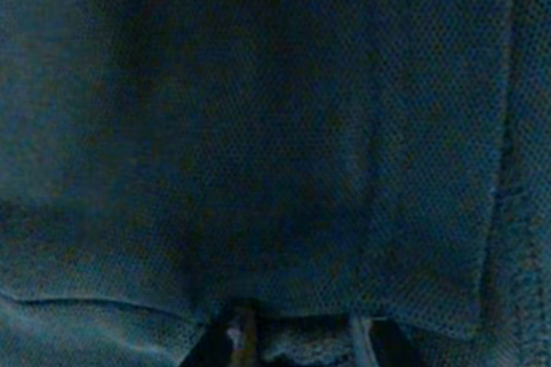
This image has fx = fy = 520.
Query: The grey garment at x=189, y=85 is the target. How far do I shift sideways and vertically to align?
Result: Correction is 2.0 cm to the left and 4.3 cm up.
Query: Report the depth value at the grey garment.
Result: Roughly 9.2 cm from the viewpoint.
